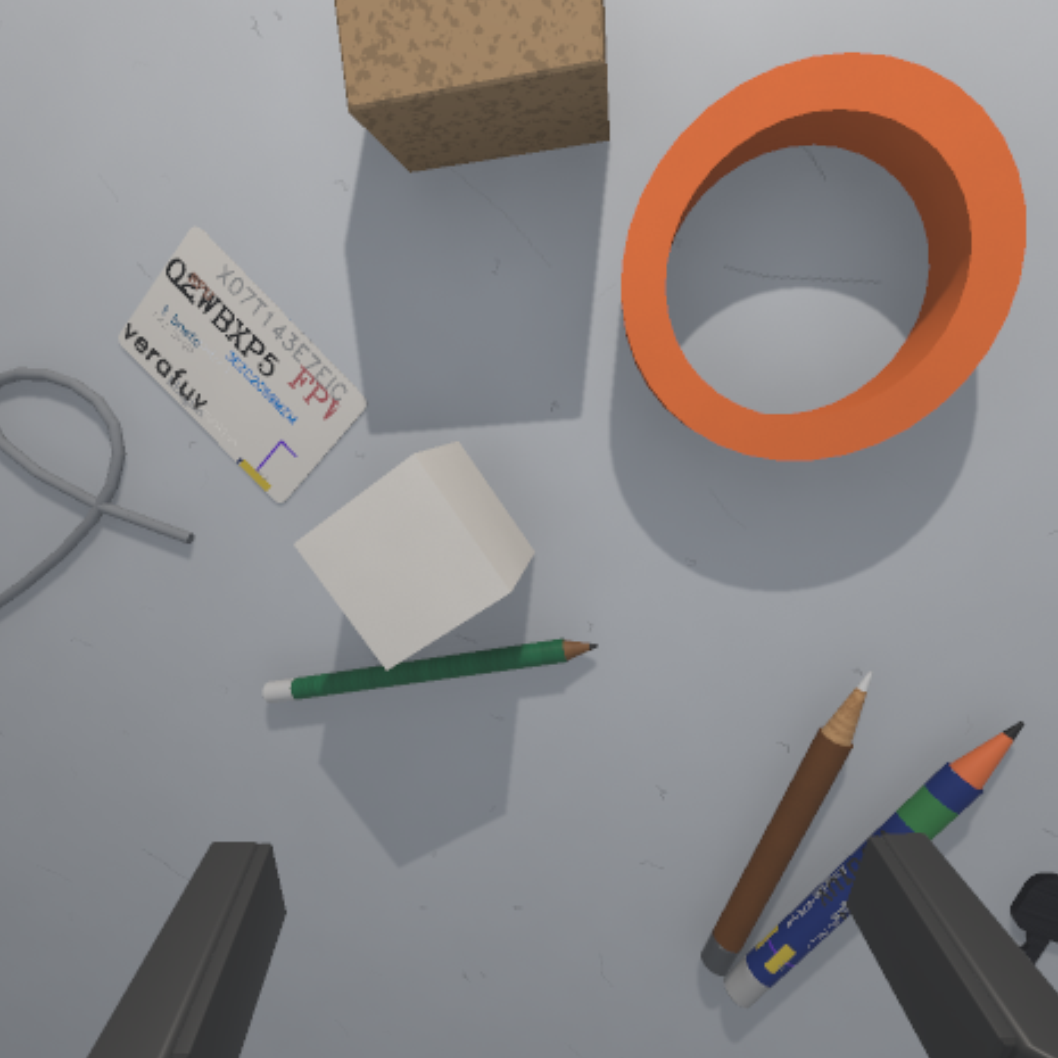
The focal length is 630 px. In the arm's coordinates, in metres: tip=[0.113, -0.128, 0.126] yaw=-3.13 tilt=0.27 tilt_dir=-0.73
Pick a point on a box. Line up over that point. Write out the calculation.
Box: at (472, 32)
Going straight down, the gripper lands at: (606, 584)
Gap right in the image ≈ -0.035 m
Gap up in the image ≈ 0.148 m
Image right, in the arm's axes = (cos(yaw), sin(yaw)) = (cos(-3.13), sin(-3.13)) = (-1.000, -0.012)
Image up, in the arm's axes = (-sin(yaw), cos(yaw)) = (0.012, -1.000)
Move = gap right · image right + gap up · image up = -0.035 · (-1.000, -0.012) + 0.148 · (0.012, -1.000) = (0.037, -0.148) m
Target = tip + move = (0.113, -0.128) + (0.037, -0.148) = (0.150, -0.276) m
Distance to move = √(0.037² + (-0.148)²) = 0.153 m
Already lined up (within 0.02 m)? 0.153 ≥ 0.02, so no
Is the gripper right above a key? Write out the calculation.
Key: at (1054, 911)
Going straight down, the gripper lands at: (606, 584)
Gap right in the image ≈ 0.159 m
Gap up in the image ≈ -0.110 m
Image right, in the arm's axes = (cos(yaw), sin(yaw)) = (cos(-3.13), sin(-3.13)) = (-1.000, -0.012)
Image up, in the arm's axes = (-sin(yaw), cos(yaw)) = (0.012, -1.000)
Move = gap right · image right + gap up · image up = 0.159 · (-1.000, -0.012) + (-0.110) · (0.012, -1.000) = (-0.160, 0.108) m
Target = tip + move = (0.113, -0.128) + (-0.160, 0.108) = (-0.047, -0.020) m
Distance to move = √((-0.160)² + 0.108²) = 0.193 m
Lined up (within 0.02 m)? 0.193 ≥ 0.02, so no
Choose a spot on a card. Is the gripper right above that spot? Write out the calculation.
Card: at (240, 367)
Going straight down, the gripper lands at: (606, 584)
Gap right in the image ≈ -0.134 m
Gap up in the image ≈ 0.076 m
Image right, in the arm's axes = (cos(yaw), sin(yaw)) = (cos(-3.13), sin(-3.13)) = (-1.000, -0.012)
Image up, in the arm's axes = (-sin(yaw), cos(yaw)) = (0.012, -1.000)
Move = gap right · image right + gap up · image up = -0.134 · (-1.000, -0.012) + 0.076 · (0.012, -1.000) = (0.135, -0.074) m
Target = tip + move = (0.113, -0.128) + (0.135, -0.074) = (0.248, -0.202) m
Distance to move = √(0.135² + (-0.074)²) = 0.154 m
Lined up (within 0.02 m)? 0.154 ≥ 0.02, so no
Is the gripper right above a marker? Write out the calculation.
Marker: at (783, 833)
Going straight down, the gripper lands at: (606, 584)
Gap right in the image ≈ 0.065 m
Gap up in the image ≈ -0.085 m
Image right, in the arm's axes = (cos(yaw), sin(yaw)) = (cos(-3.13), sin(-3.13)) = (-1.000, -0.012)
Image up, in the arm's axes = (-sin(yaw), cos(yaw)) = (0.012, -1.000)
Move = gap right · image right + gap up · image up = 0.065 · (-1.000, -0.012) + (-0.085) · (0.012, -1.000) = (-0.066, 0.084) m
Target = tip + move = (0.113, -0.128) + (-0.066, 0.084) = (0.047, -0.044) m
Distance to move = √((-0.066)² + 0.084²) = 0.107 m
Lined up (within 0.02 m)? 0.107 ≥ 0.02, so no
